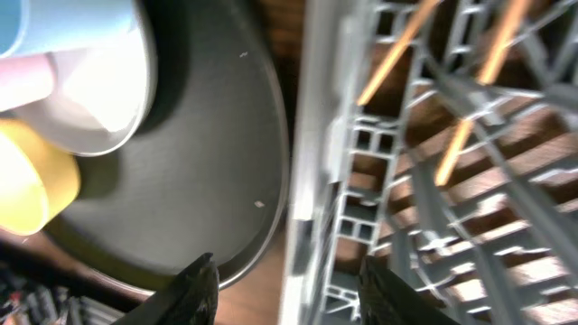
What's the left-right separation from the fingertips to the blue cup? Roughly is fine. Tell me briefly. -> Probably 5 inches to the left.
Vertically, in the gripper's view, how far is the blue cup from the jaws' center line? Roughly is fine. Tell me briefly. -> Approximately 3 inches up.
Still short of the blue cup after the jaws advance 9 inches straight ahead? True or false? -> false
